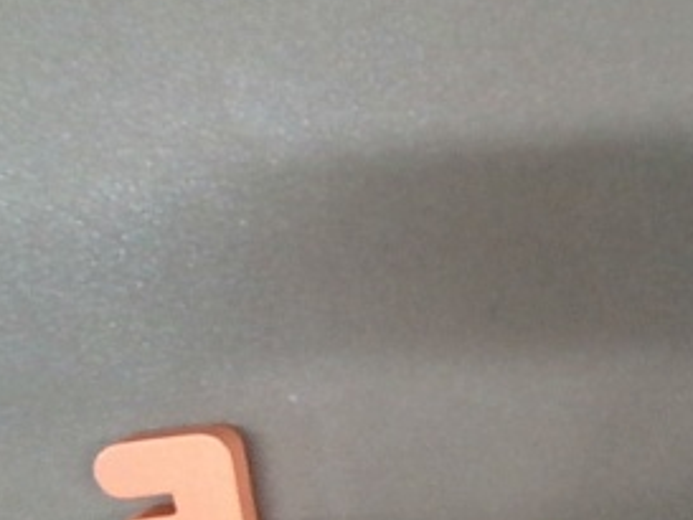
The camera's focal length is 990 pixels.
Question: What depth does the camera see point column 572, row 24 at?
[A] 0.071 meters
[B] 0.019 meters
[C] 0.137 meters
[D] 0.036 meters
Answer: [C] 0.137 meters

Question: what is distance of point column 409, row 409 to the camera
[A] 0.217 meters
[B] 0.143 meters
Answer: [B] 0.143 meters

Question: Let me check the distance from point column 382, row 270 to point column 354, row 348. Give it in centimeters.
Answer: 1.2 centimeters

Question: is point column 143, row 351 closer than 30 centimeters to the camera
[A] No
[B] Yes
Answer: [B] Yes

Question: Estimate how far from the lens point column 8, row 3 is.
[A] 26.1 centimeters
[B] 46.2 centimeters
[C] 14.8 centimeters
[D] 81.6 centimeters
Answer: [C] 14.8 centimeters

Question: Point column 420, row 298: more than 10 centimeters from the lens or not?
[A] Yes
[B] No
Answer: [A] Yes

